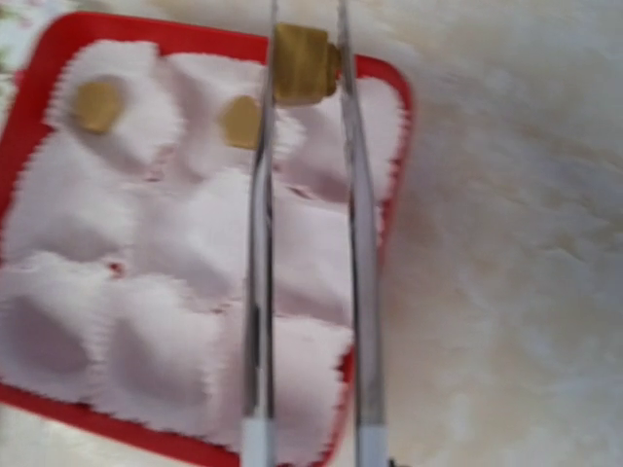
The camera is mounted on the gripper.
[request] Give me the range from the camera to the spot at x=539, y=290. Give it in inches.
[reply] 9.9 inches
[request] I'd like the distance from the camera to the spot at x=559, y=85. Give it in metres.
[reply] 0.267 metres
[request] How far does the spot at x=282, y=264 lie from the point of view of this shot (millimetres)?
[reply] 243 millimetres
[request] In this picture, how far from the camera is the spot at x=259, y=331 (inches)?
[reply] 3.2 inches
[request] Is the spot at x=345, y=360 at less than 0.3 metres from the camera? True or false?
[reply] true
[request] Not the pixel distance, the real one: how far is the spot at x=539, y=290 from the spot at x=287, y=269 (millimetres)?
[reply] 135 millimetres
